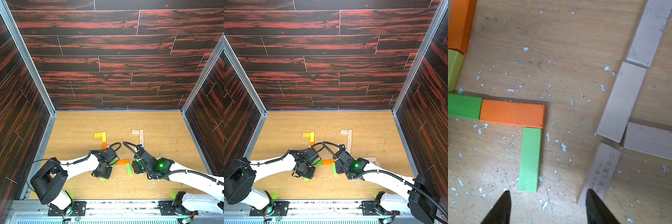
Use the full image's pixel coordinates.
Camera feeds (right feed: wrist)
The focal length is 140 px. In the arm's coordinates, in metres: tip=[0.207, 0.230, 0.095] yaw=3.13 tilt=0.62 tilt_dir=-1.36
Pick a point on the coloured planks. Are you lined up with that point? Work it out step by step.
Coloured planks: at (512, 115)
Spot straight below the gripper: (556, 169)
Error right in the image ≈ -0.057 m
Error up in the image ≈ 0.065 m
Image right, in the arm's axes = (cos(yaw), sin(yaw)) = (cos(3.13), sin(3.13)) = (-1.000, 0.012)
Image up, in the arm's axes = (-sin(yaw), cos(yaw)) = (-0.012, -1.000)
Move = error right × image right + error up × image up = -0.057 × (-1.000, 0.012) + 0.065 × (-0.012, -1.000) = (0.056, -0.066) m
New position = tip + move = (0.207, 0.230) + (0.056, -0.066) = (0.263, 0.164) m
Length of the move = √(0.056² + (-0.066)²) = 0.087 m
Lined up (within 0.02 m)? 0.087 ≥ 0.02, so no
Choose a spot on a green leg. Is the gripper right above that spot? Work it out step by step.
Green leg: at (530, 159)
Spot straight below the gripper: (556, 169)
Error right in the image ≈ -0.033 m
Error up in the image ≈ 0.013 m
Image right, in the arm's axes = (cos(yaw), sin(yaw)) = (cos(3.13), sin(3.13)) = (-1.000, 0.012)
Image up, in the arm's axes = (-sin(yaw), cos(yaw)) = (-0.012, -1.000)
Move = error right × image right + error up × image up = -0.033 × (-1.000, 0.012) + 0.013 × (-0.012, -1.000) = (0.033, -0.013) m
New position = tip + move = (0.207, 0.230) + (0.033, -0.013) = (0.240, 0.217) m
Length of the move = √(0.033² + (-0.013)²) = 0.035 m
Lined up (within 0.02 m)? 0.035 ≥ 0.02, so no
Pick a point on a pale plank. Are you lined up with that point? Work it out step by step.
Pale plank: at (600, 169)
Spot straight below the gripper: (556, 169)
Error right in the image ≈ 0.052 m
Error up in the image ≈ 0.005 m
Image right, in the arm's axes = (cos(yaw), sin(yaw)) = (cos(3.13), sin(3.13)) = (-1.000, 0.012)
Image up, in the arm's axes = (-sin(yaw), cos(yaw)) = (-0.012, -1.000)
Move = error right × image right + error up × image up = 0.052 × (-1.000, 0.012) + 0.005 × (-0.012, -1.000) = (-0.052, -0.004) m
New position = tip + move = (0.207, 0.230) + (-0.052, -0.004) = (0.155, 0.226) m
Length of the move = √((-0.052)² + (-0.004)²) = 0.052 m
Lined up (within 0.02 m)? 0.052 ≥ 0.02, so no
